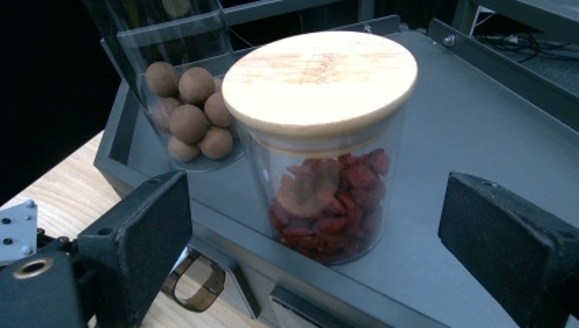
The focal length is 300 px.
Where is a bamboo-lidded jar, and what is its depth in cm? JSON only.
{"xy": [318, 88], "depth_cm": 9.5}
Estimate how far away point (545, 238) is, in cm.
5.9
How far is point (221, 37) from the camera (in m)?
0.158
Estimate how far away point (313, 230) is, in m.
0.126
